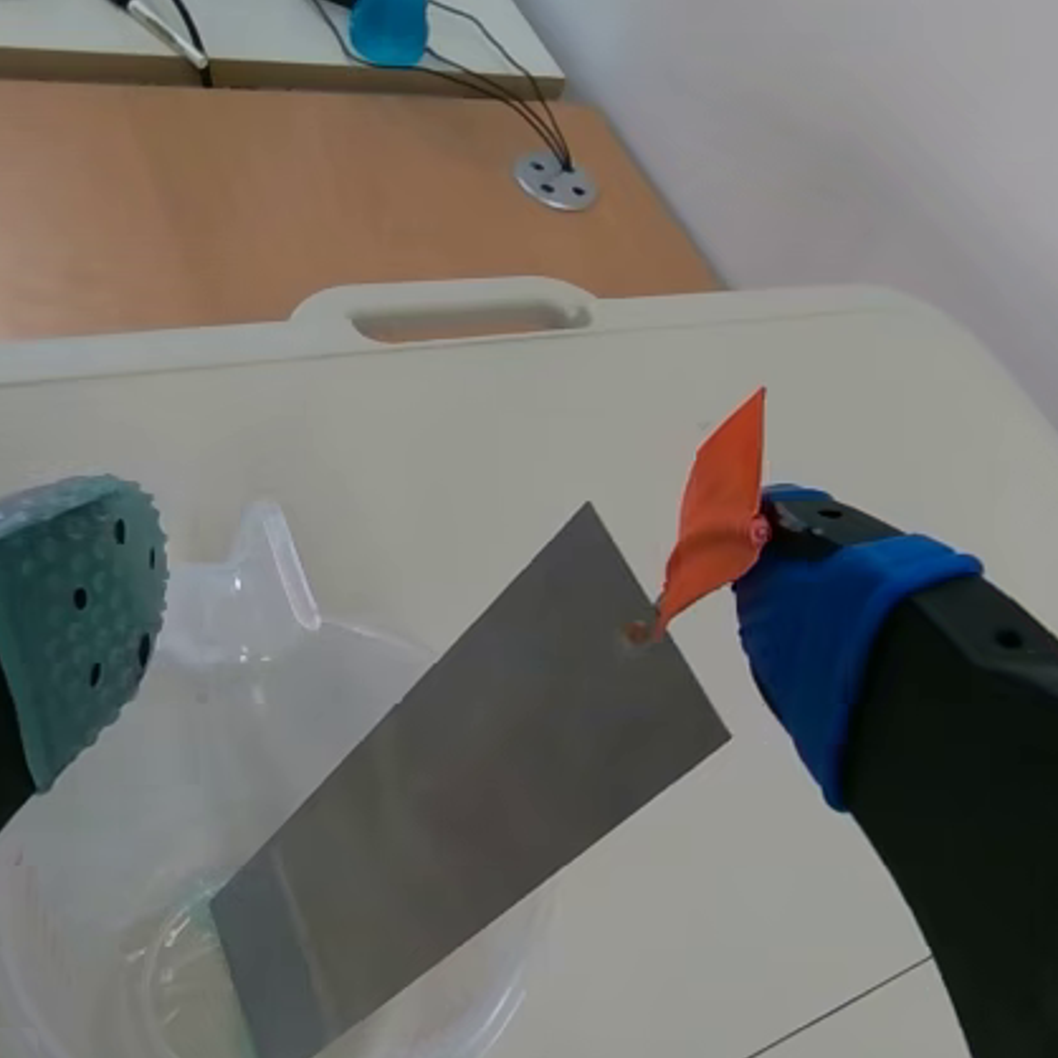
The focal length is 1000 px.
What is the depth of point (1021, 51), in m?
0.576
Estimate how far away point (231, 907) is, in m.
0.230
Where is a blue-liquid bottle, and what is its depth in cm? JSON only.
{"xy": [391, 31], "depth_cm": 83.5}
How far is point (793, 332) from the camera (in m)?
0.444
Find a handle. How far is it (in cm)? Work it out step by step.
Pixel: (398, 312)
Edge pixels: (289, 318), (593, 303)
Size in pixels = sqrt((593 - 289)^2 + (318 - 303)^2) = 304 px
Actual size: about 12.4 cm
Distance = focal length * actual size / size in pixels = 1000 * 12.4 / 304 = 40.8 cm
